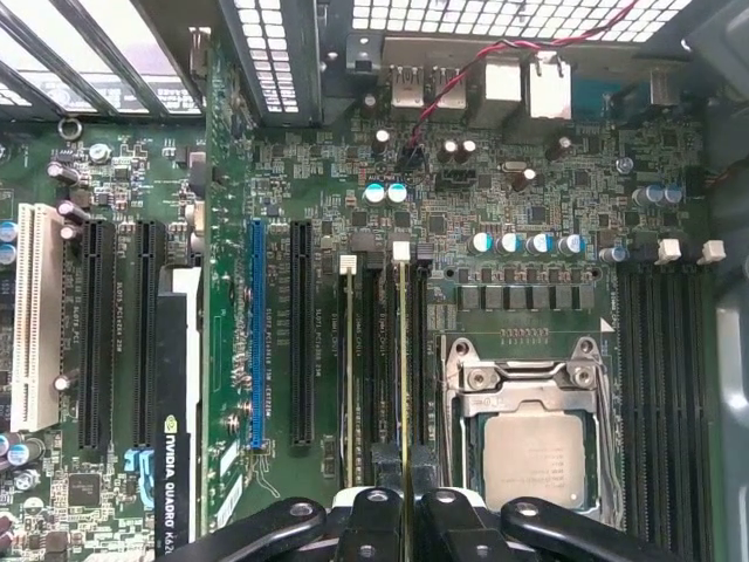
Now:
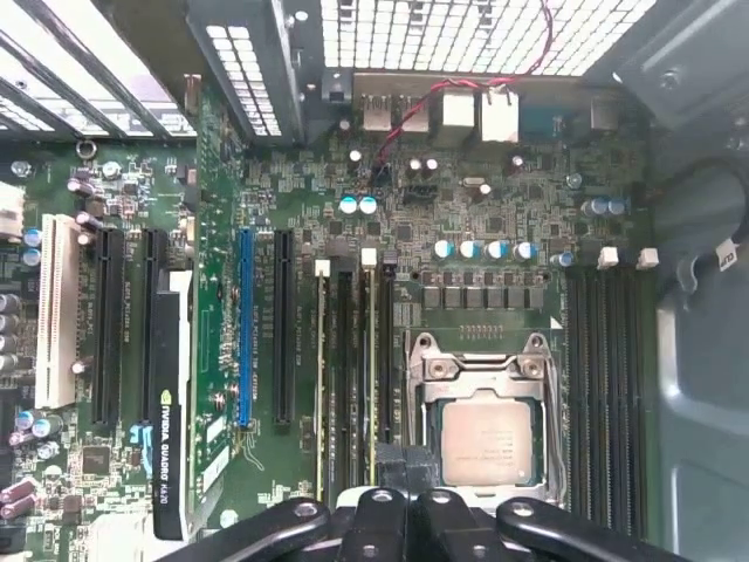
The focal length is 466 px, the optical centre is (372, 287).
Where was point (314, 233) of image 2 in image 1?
[334, 225]
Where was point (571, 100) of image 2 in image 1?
[627, 72]
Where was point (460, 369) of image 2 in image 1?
[502, 378]
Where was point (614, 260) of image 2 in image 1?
[676, 254]
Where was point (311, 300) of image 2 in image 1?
[332, 301]
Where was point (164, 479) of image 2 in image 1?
[170, 525]
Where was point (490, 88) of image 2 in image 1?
[539, 57]
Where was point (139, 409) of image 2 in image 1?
[135, 430]
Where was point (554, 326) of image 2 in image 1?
[604, 328]
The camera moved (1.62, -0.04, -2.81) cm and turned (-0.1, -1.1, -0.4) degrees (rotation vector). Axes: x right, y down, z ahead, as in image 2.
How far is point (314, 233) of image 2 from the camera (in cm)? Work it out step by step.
Same point in image 1: (334, 225)
Lens distortion: small
Without the rotation = (334, 225) rotated by (0.1, 1.1, 0.4) degrees = (343, 224)
Parallax in x = 343 - 314 = 29 px
Pixels from centre = 343 - 372 = -29 px
Depth = (focal length * move right - pixels from centre * move ahead) / parallax = (466 * 1.62 - (-29) * (-2.81)) / 29 = (754.92 - 81.49) / 29 = 673.43 / 29 = 23.2 cm
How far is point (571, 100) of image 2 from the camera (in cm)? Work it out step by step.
Same point in image 1: (627, 72)
Lens distortion: small
Without the rotation = (627, 72) rotated by (0.1, 1.1, 0.4) degrees = (640, 71)
Parallax in x = 640 - 571 = 69 px
Pixels from centre = 640 - 372 = 268 px
Depth = (focal length * move right - pixels from centre * move ahead) / parallax = (466 * 1.62 - 268 * (-2.81)) / 69 = (754.92 - (-753.08)) / 69 = 1508 / 69 = 21.9 cm
